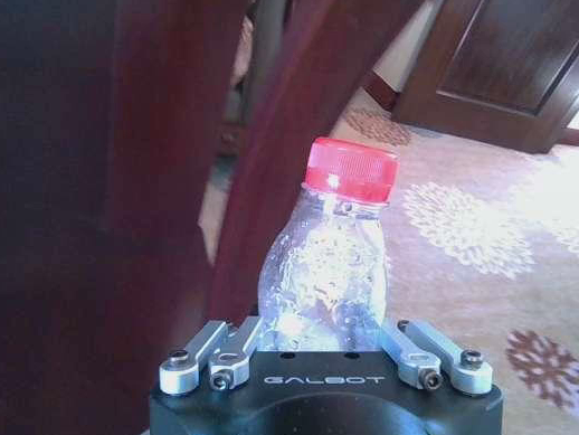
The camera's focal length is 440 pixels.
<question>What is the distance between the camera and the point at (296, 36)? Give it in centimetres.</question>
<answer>30.7 centimetres</answer>
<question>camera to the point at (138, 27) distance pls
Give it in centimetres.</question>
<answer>63.5 centimetres</answer>
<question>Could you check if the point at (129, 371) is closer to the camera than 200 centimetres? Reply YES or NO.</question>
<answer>YES</answer>
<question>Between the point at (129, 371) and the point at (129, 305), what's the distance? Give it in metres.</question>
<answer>0.120 metres</answer>
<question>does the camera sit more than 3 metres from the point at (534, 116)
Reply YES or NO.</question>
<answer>NO</answer>
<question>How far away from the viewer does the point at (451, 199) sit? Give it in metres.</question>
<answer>1.475 metres</answer>
